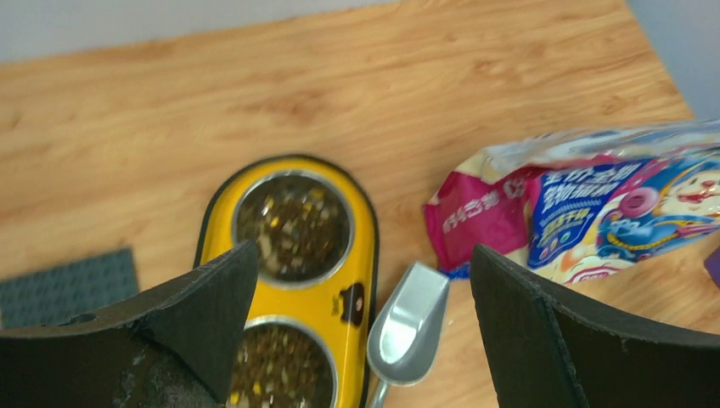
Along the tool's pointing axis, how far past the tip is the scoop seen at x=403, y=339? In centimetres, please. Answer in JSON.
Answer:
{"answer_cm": 7.5}
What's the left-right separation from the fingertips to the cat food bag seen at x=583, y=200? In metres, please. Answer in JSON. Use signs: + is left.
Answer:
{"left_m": -0.198}
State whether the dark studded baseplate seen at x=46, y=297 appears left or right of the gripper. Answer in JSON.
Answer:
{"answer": "left"}
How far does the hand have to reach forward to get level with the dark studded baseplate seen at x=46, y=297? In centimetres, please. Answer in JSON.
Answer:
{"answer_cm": 8.9}
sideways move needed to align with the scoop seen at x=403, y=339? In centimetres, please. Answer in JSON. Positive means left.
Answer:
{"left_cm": -4.6}
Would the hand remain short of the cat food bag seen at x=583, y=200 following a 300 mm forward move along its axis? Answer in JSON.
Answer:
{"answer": false}
